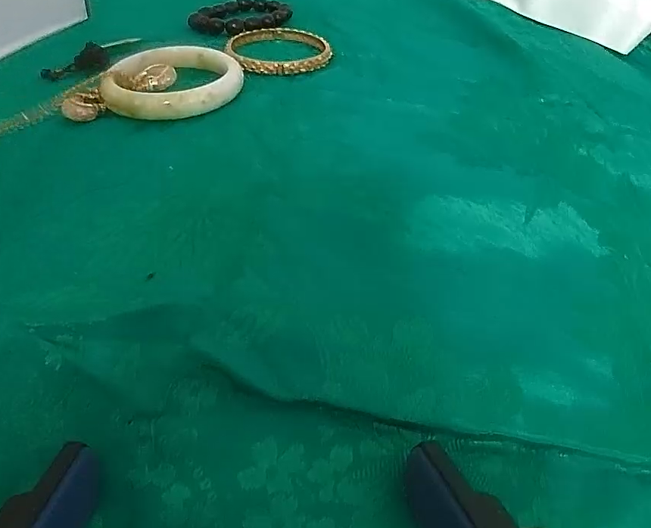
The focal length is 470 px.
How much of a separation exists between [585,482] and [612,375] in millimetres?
43

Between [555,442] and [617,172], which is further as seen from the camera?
[617,172]

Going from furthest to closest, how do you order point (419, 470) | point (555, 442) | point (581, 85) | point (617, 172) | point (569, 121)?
1. point (581, 85)
2. point (569, 121)
3. point (617, 172)
4. point (555, 442)
5. point (419, 470)

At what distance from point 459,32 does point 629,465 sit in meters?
0.331

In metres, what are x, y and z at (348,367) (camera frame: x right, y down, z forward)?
(0.007, 0.028, 0.127)

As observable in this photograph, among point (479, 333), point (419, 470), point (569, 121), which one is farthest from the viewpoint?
point (569, 121)

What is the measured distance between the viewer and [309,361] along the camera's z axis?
0.126 metres

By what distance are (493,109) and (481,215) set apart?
0.103 m

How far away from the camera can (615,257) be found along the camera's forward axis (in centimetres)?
17.8

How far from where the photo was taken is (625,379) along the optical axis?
0.137 meters

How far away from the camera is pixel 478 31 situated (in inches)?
13.18

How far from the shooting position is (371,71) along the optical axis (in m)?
0.261

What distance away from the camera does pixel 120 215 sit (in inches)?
6.22

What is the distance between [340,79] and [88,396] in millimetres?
212

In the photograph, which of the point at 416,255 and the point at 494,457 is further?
the point at 416,255

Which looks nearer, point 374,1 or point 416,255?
point 416,255

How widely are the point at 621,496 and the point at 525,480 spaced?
3.8 cm

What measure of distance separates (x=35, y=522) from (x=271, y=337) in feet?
0.265

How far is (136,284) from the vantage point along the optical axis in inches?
5.39

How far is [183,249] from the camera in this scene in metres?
0.149

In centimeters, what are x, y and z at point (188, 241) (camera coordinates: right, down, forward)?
(-4.6, -0.8, 15.2)

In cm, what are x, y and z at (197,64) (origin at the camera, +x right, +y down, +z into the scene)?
(-7.0, -11.8, 24.6)

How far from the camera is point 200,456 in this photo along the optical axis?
10.4 centimetres
